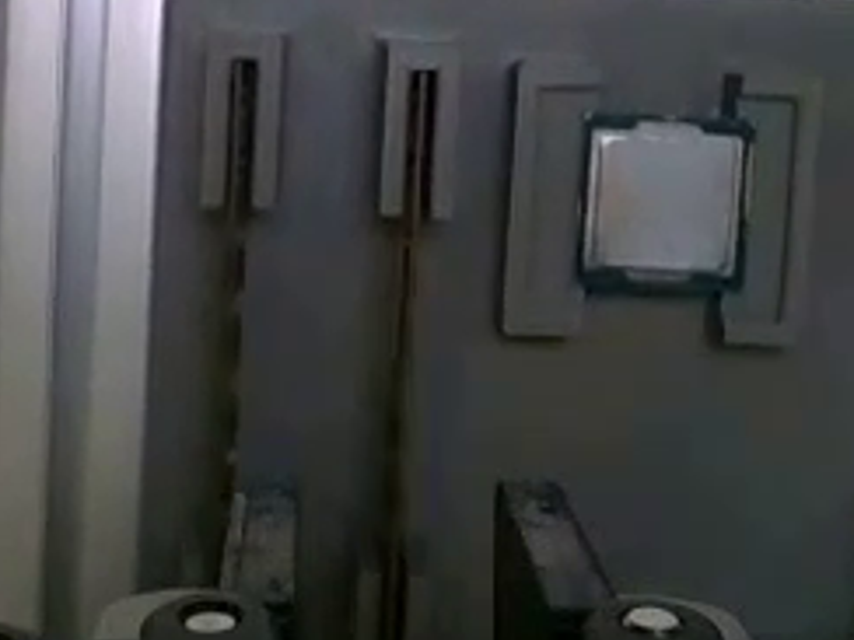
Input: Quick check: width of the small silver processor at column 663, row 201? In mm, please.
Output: Around 33 mm.
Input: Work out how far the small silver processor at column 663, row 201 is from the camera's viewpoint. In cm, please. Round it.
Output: Around 29 cm.
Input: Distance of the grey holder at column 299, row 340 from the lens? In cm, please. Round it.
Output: Around 30 cm.
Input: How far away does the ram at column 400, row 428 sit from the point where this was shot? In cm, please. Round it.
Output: Around 30 cm.
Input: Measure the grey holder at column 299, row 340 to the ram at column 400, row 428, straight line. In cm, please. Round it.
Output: Around 3 cm.
